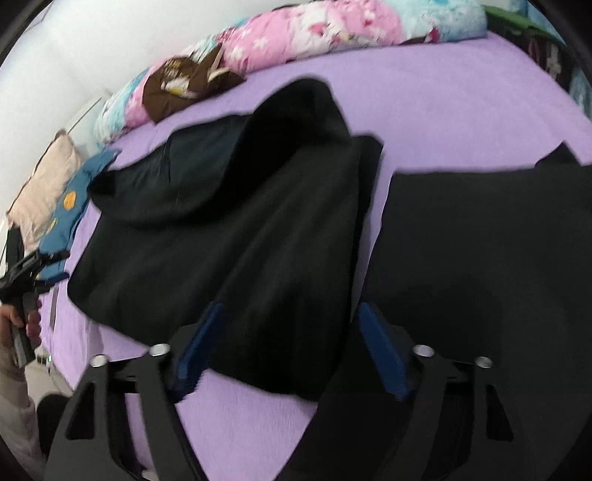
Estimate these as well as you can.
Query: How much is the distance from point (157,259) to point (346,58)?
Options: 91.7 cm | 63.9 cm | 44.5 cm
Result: 63.9 cm
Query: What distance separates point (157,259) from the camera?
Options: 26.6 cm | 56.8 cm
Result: 26.6 cm
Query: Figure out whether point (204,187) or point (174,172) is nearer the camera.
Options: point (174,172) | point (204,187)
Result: point (204,187)
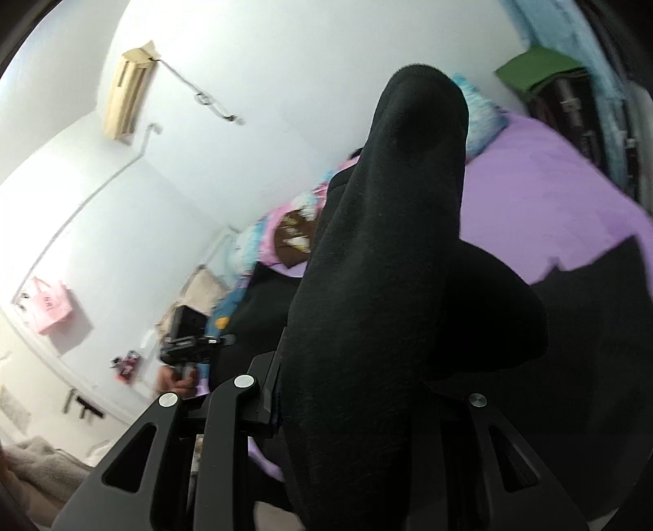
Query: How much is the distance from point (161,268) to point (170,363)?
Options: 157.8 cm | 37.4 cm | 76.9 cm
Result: 157.8 cm
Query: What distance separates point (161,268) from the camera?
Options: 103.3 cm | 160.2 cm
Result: 160.2 cm
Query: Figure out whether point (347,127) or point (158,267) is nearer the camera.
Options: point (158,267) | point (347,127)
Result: point (347,127)
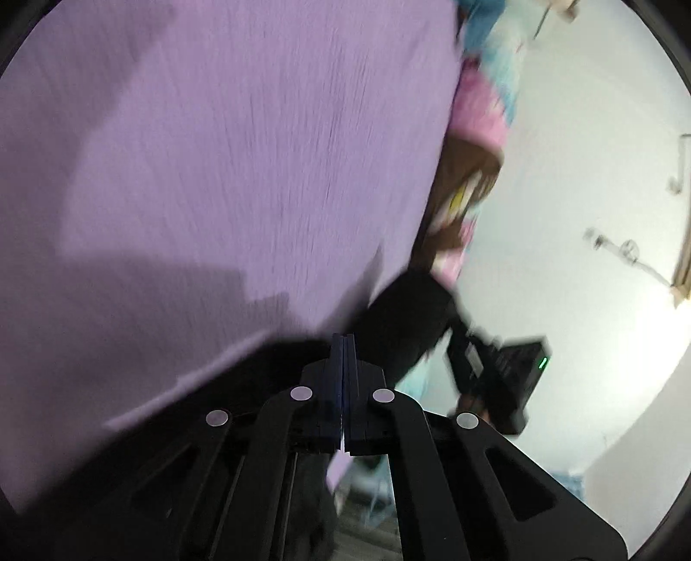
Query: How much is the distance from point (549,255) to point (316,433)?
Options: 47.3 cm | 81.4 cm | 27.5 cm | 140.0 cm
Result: 140.0 cm
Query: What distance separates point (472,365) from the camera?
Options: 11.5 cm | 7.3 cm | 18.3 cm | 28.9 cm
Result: 28.9 cm
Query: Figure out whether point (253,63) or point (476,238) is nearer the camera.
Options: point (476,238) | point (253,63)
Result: point (253,63)
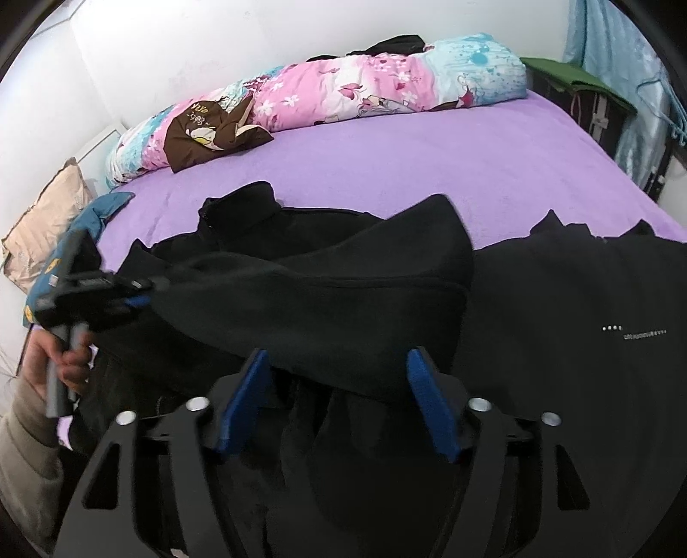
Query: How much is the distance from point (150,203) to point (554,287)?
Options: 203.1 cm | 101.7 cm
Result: 101.7 cm
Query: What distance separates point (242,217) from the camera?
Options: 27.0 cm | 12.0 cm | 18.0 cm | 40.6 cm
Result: 40.6 cm
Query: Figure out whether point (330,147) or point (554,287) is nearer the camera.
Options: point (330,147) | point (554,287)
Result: point (554,287)
